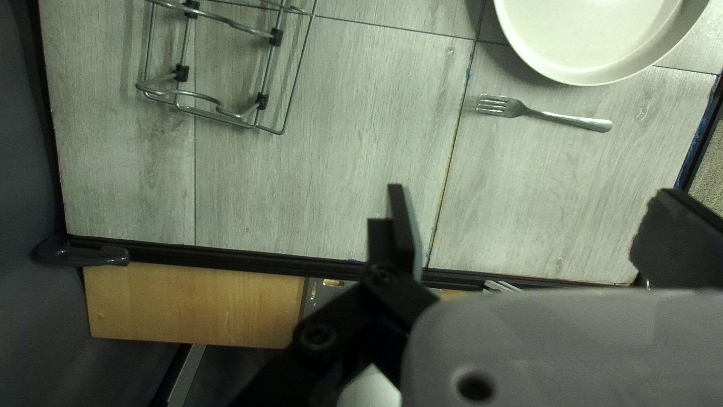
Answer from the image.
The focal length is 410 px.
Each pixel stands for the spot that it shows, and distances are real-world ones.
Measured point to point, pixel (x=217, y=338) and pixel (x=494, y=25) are 54.6 centimetres apart.
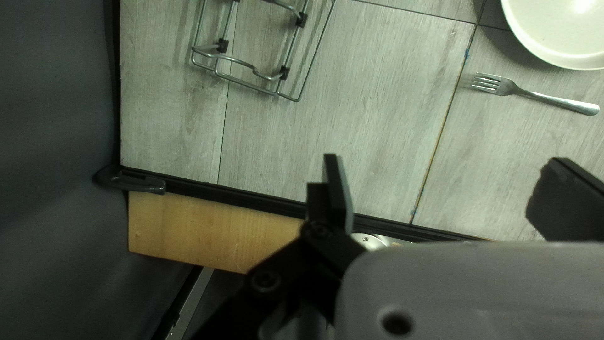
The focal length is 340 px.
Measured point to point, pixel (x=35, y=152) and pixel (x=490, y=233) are 63.0 centimetres apart.
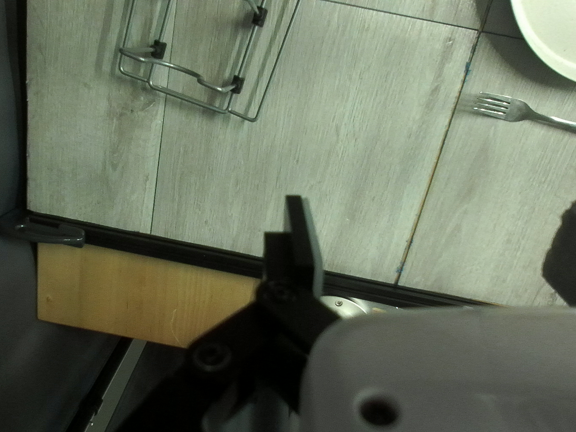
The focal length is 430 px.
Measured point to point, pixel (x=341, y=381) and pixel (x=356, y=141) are 43.4 centimetres apart.
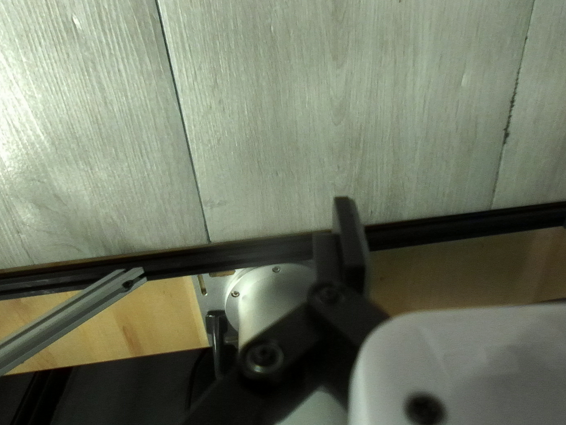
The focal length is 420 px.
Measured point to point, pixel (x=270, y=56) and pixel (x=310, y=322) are 29.0 centimetres apart.
